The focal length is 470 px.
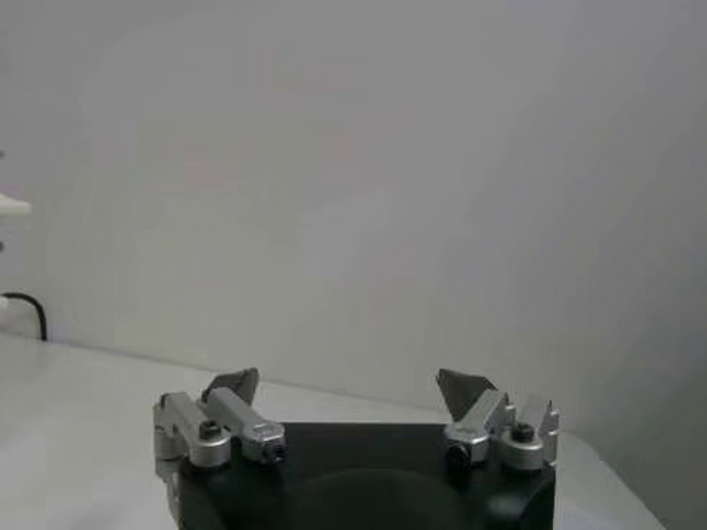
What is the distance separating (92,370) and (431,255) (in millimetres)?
395

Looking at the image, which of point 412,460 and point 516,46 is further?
point 516,46

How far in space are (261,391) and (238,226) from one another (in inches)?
7.36

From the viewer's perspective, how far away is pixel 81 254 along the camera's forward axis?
1.815 ft

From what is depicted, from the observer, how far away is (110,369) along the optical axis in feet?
1.696

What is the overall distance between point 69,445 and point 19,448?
1.37 inches

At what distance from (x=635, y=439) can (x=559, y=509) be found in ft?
0.659

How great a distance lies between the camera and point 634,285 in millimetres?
508

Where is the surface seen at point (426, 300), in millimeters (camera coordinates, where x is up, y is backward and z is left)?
(-39, -526, -80)

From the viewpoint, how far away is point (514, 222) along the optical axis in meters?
0.506

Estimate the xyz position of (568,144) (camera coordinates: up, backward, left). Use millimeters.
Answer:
(122, -491, -218)

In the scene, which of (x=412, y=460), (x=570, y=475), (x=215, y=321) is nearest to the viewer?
(x=412, y=460)

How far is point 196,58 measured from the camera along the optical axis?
517 mm

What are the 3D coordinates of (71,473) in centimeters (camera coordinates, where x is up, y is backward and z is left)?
(-15.2, -33.1, 20.7)

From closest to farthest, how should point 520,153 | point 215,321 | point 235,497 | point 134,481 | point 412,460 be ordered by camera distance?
point 235,497
point 412,460
point 134,481
point 520,153
point 215,321

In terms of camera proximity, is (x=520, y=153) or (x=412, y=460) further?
(x=520, y=153)

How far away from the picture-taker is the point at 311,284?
1.752 ft

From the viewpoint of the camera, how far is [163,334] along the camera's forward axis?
55.8cm

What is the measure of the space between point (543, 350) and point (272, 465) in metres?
0.450

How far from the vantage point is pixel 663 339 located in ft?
1.688

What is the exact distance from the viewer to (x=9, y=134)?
54.5 centimetres

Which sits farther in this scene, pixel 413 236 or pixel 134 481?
pixel 413 236

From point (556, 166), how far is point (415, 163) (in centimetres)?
14.3
